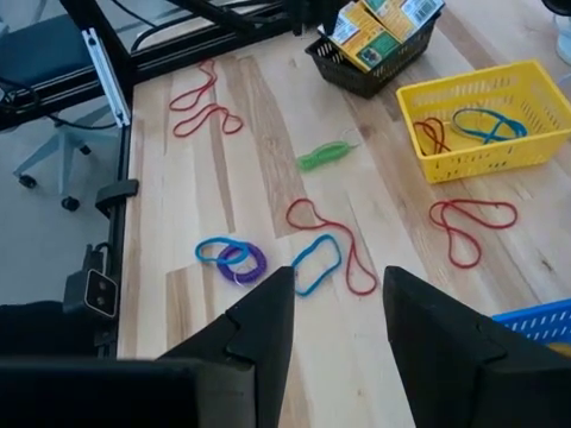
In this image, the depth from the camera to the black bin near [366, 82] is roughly 18.9 inches.
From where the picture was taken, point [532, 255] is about 13.6 inches away.
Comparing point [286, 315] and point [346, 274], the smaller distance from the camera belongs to point [286, 315].
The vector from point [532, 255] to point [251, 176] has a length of 12.6 inches.
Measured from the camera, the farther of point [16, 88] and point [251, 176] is point [16, 88].
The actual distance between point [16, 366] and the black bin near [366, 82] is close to 19.5 inches.
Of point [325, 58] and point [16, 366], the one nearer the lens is point [16, 366].
